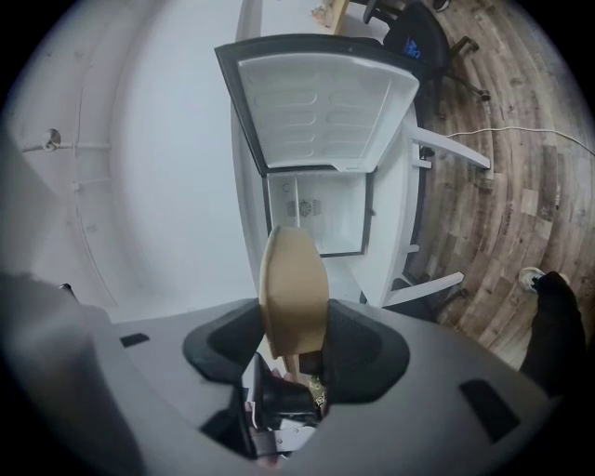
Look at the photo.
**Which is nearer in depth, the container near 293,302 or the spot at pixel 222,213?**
the container near 293,302

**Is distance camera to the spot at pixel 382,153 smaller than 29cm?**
no

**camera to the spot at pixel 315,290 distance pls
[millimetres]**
91mm

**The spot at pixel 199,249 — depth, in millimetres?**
972mm

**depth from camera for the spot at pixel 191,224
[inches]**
35.8in

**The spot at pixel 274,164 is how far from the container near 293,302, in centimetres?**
49.4cm

